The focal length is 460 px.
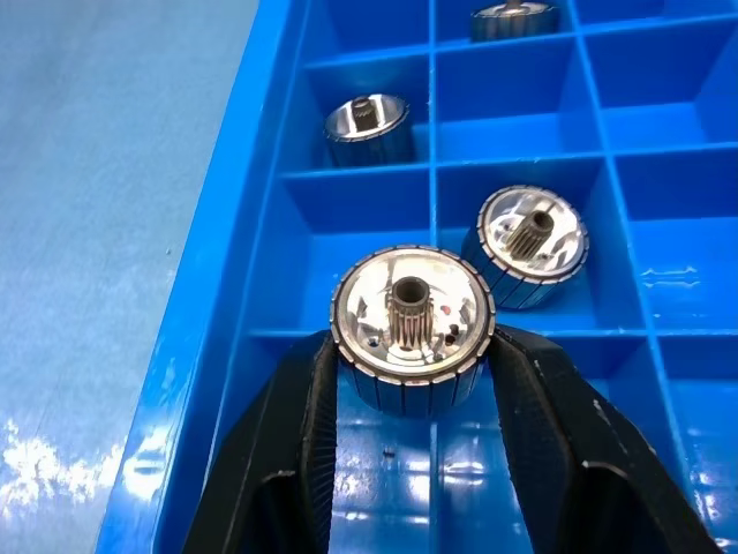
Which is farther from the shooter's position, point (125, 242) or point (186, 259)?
point (125, 242)

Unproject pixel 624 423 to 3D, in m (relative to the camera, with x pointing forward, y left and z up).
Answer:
(0.068, -0.038, -0.021)

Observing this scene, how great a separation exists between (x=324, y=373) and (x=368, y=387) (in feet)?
0.049

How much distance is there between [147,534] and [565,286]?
0.138 metres

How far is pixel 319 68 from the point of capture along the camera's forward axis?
0.175 metres

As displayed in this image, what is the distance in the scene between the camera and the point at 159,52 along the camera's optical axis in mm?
279

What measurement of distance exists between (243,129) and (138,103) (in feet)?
0.533

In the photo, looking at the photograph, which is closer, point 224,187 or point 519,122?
point 224,187

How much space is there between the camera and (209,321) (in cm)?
10.5

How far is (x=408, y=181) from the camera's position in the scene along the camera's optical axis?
15.2 cm

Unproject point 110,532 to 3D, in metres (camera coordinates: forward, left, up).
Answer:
(0.085, 0.050, -0.048)

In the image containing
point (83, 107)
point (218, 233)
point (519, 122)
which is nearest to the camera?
point (218, 233)

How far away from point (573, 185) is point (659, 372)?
7.0cm

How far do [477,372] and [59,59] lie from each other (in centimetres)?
34.2

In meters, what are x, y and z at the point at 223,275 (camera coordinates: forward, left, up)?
(0.112, 0.037, 0.001)

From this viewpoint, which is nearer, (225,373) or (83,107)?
(225,373)

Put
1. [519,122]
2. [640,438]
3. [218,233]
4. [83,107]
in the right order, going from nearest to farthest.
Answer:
[640,438]
[218,233]
[519,122]
[83,107]

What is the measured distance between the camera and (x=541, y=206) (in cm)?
14.7

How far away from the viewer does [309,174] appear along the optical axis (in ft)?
0.486

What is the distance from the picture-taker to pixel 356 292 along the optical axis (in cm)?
10.8

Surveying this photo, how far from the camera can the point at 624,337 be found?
0.111 m

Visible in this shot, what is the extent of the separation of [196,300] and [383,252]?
46 millimetres

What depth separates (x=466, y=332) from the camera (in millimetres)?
100
